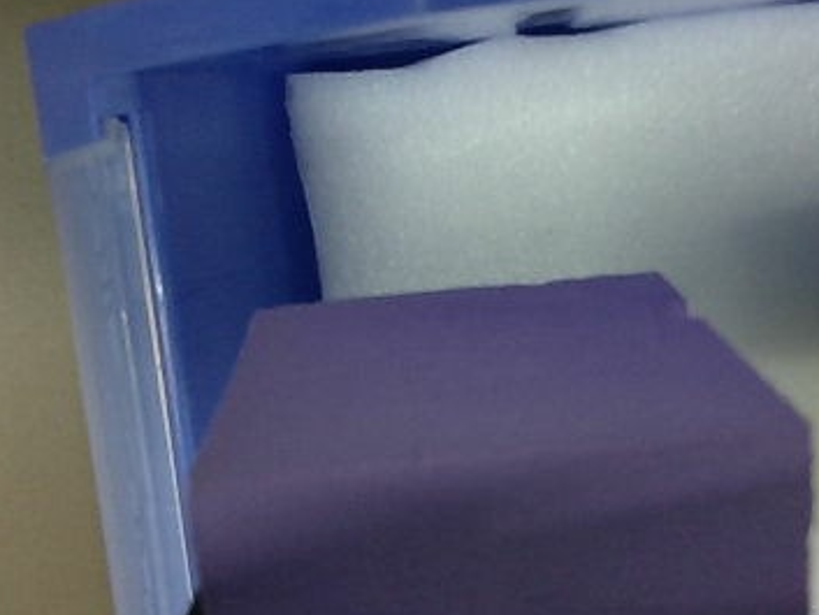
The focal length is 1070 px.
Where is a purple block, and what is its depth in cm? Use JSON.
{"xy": [495, 511], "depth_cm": 10.4}
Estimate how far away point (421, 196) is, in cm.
24.0
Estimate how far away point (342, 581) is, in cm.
10.6
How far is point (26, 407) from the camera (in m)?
0.278
